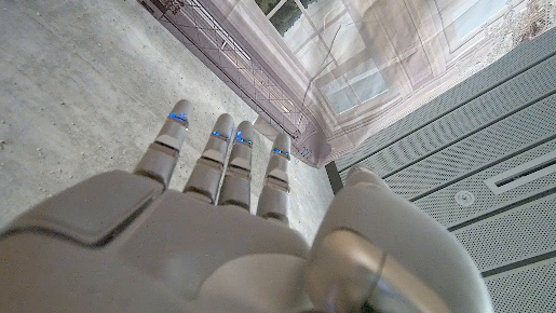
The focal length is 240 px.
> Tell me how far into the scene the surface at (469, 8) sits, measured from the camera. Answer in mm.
Maybe 592 mm.
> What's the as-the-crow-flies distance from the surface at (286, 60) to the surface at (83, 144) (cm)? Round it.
roughly 54 cm
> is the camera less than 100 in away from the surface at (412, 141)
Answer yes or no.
Yes
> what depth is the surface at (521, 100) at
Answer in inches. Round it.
Depth: 51 in.
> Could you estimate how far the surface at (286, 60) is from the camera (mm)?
Roughly 711 mm.
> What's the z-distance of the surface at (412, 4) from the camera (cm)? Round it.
Around 59 cm.
